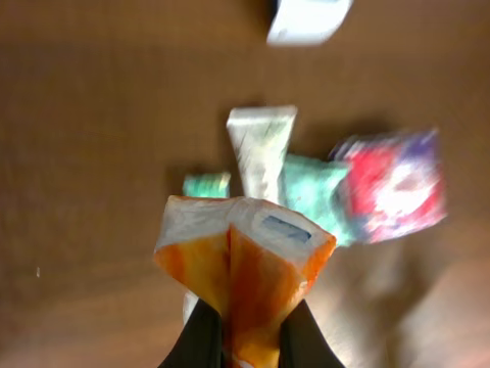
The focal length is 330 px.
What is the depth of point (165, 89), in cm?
38.1
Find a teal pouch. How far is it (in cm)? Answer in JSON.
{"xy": [207, 185], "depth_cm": 37.2}
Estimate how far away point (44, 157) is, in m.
0.343
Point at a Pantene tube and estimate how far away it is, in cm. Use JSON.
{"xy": [259, 126], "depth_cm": 38.7}
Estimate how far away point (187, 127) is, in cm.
39.1
